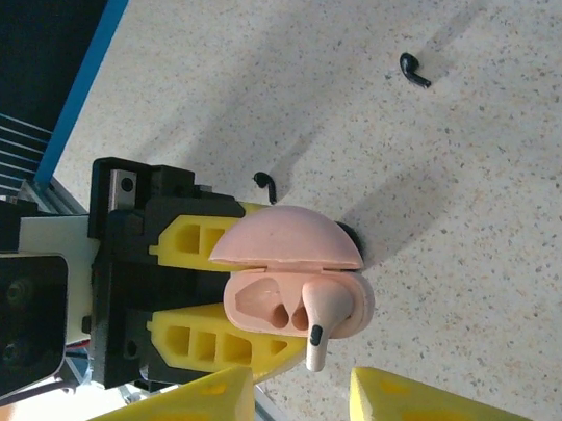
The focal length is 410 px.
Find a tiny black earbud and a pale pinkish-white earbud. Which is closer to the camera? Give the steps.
Tiny black earbud: at (410, 63), depth ≈ 30.9 cm
Pale pinkish-white earbud: at (327, 298), depth ≈ 11.8 cm
Comparison: 11.8 < 30.9
Closer to the camera: pale pinkish-white earbud
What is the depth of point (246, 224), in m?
0.120
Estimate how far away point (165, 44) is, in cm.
51.3
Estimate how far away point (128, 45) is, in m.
0.564
